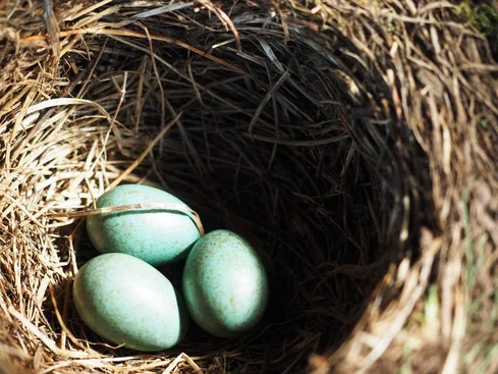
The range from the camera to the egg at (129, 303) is 226 mm.
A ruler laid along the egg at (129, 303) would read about 29 mm.
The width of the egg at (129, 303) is 20 mm.
